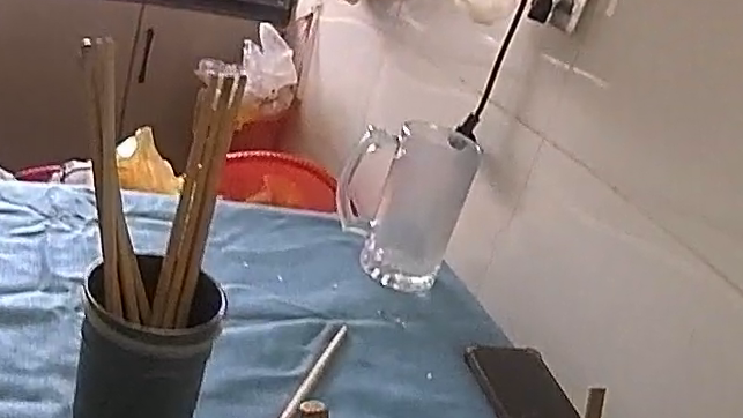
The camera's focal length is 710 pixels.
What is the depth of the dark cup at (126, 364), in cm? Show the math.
Real size ≈ 7.2 cm
Opposite edges: (78, 360), (204, 371)
Apparent size = √((204 - 78)² + (371 - 360)²) = 126 px
Depth = focal length · real size / apparent size = 710 · 7.2 / 126 = 40.6 cm
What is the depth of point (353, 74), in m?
1.257
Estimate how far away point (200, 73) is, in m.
1.416
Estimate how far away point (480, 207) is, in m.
0.910
